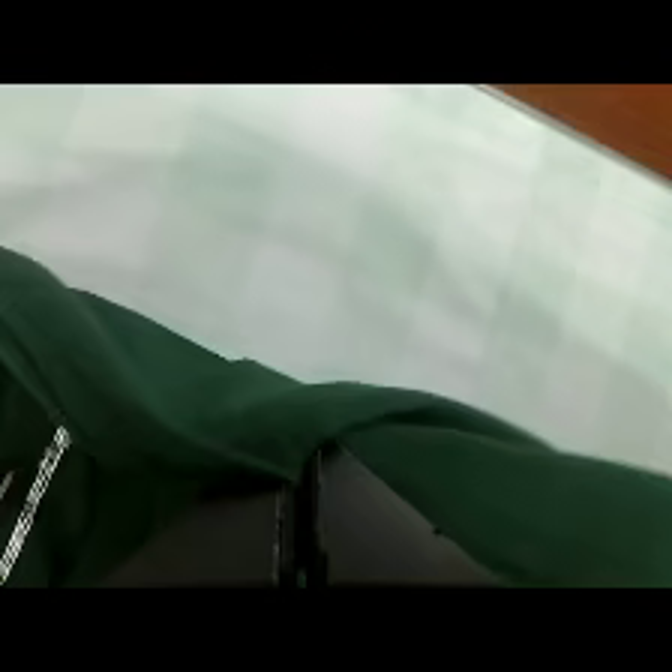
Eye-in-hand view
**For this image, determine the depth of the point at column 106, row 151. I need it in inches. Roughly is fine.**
11 inches

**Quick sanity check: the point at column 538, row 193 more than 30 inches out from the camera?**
nope

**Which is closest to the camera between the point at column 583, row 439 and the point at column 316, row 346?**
the point at column 316, row 346

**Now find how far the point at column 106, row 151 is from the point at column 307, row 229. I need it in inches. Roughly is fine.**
3 inches

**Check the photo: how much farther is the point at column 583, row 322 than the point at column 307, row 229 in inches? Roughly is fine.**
2 inches

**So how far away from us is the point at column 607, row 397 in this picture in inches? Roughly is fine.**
14 inches

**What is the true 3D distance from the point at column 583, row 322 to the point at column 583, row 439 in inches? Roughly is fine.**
2 inches

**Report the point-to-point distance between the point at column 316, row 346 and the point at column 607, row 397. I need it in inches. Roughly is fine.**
6 inches

